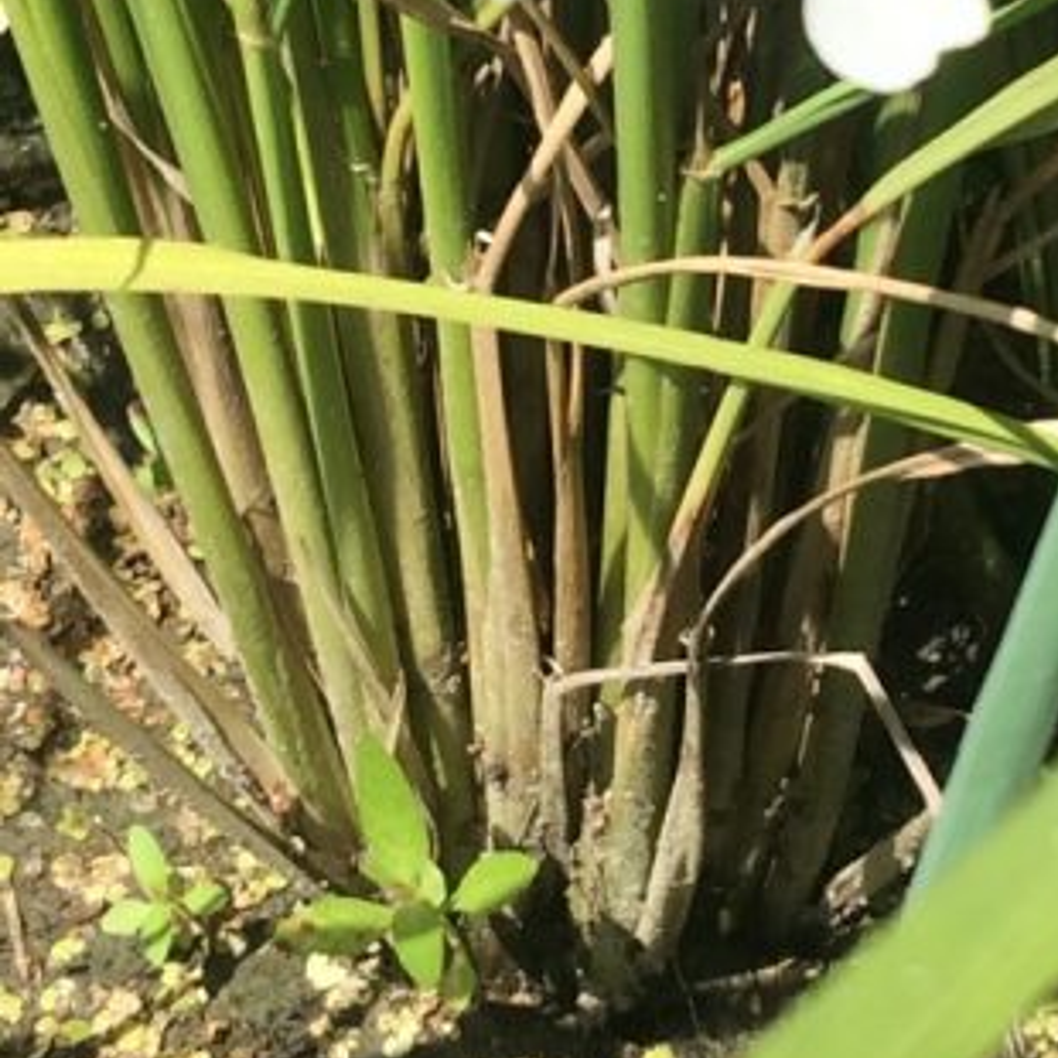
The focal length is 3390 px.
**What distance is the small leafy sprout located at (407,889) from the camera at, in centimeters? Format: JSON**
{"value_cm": 46.1}

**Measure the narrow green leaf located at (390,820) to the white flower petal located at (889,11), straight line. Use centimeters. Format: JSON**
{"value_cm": 19.3}

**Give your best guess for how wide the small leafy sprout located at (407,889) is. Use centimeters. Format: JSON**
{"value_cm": 3.7}

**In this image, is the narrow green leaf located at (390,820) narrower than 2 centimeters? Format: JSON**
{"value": true}

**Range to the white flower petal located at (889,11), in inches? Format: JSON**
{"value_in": 11.8}

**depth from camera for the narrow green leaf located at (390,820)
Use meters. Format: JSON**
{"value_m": 0.454}

